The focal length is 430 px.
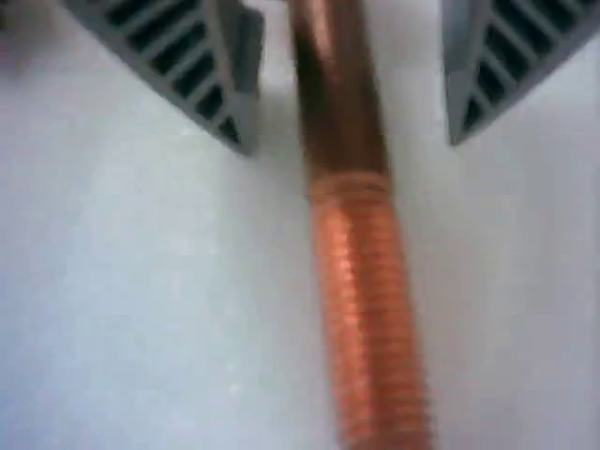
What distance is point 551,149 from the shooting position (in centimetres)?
10.3

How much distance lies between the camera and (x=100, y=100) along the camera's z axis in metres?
0.098

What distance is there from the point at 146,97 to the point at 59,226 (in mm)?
47

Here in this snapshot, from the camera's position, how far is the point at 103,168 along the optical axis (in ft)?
0.347

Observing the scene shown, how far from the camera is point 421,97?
0.099 meters

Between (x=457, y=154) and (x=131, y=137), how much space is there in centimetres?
7.8

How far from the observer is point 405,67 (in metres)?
0.098

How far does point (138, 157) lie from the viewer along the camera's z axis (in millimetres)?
104

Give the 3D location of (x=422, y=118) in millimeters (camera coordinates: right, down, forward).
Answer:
(31, -24, 100)

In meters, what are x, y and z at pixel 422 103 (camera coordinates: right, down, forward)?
(0.031, -0.027, 0.099)

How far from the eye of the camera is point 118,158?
0.104 meters

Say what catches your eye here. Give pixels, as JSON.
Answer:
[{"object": "copper bolt", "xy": [361, 282]}]

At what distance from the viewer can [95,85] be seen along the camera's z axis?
0.317 feet
